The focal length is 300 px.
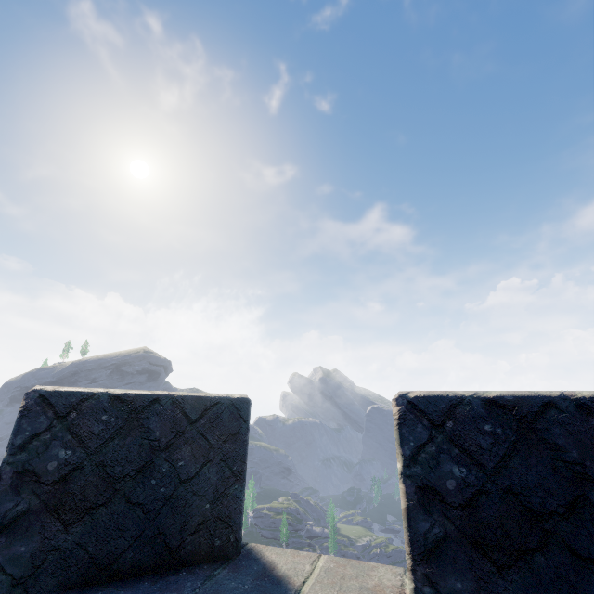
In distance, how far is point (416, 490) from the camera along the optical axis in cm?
142

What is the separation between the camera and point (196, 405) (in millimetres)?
2068

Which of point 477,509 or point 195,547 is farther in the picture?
point 195,547

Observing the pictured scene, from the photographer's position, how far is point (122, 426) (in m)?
1.84

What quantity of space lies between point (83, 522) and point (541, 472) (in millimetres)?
2316

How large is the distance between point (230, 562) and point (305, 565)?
0.46 metres

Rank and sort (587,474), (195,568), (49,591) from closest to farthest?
1. (587,474)
2. (49,591)
3. (195,568)

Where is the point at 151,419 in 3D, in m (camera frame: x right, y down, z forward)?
(-0.94, 0.79, 1.92)

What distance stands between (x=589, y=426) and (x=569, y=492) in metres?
0.29

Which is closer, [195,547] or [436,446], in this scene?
[436,446]

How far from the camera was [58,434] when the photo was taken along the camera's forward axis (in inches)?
66.7

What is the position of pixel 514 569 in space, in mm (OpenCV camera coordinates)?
(897, 1122, 1224)

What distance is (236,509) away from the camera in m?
1.98

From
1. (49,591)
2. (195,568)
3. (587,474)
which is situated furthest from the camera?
(195,568)

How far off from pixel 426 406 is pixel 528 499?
1.70ft

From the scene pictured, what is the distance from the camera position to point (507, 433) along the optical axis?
1385 millimetres

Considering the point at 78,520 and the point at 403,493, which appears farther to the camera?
the point at 78,520

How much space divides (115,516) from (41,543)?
33 cm

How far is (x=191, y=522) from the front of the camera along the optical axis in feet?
6.07

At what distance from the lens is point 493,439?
1.39 m

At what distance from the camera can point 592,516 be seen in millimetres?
1209

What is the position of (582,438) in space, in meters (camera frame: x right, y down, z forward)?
(1.25, 0.62, 1.30)

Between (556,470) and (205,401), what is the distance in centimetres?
195
